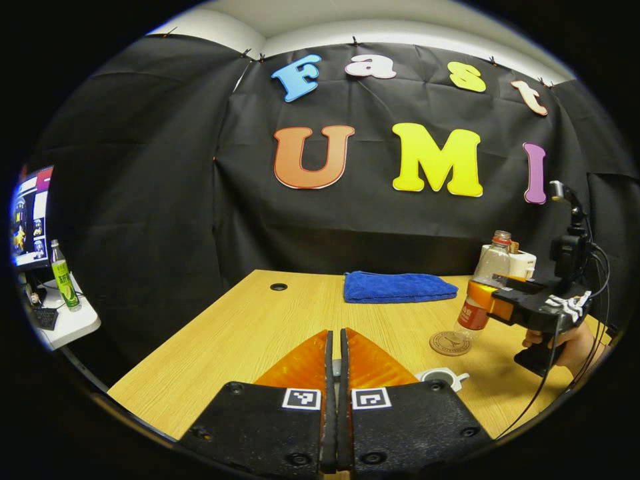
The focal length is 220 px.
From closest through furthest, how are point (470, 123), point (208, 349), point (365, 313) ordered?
point (208, 349), point (365, 313), point (470, 123)

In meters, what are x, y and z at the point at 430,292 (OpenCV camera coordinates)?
(0.307, 0.167, 0.524)

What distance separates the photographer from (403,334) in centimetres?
38.1

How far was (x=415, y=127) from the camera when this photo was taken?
633 millimetres

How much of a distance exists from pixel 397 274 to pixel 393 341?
398 mm

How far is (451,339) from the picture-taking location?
0.331 meters

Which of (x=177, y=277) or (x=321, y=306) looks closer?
(x=321, y=306)

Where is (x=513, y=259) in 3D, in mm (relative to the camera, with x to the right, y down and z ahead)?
(552, 58, 425)

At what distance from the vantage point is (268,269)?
0.827m

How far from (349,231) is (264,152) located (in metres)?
0.484

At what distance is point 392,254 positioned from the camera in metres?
0.711

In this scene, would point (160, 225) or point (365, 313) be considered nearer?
point (365, 313)

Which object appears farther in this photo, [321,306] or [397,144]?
[397,144]

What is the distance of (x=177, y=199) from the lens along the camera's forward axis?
0.640 metres

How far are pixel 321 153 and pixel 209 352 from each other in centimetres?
76.7

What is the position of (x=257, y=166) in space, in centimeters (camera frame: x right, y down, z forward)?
(-24.7, -32.5, 76.4)

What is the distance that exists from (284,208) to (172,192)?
0.435 m

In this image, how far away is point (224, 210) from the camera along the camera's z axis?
2.636ft

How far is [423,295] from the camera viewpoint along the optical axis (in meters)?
0.523

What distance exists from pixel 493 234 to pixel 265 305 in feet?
2.681

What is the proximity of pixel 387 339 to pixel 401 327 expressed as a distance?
0.059m

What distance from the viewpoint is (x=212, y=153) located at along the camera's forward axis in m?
0.743

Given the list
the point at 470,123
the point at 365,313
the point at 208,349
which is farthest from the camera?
the point at 470,123
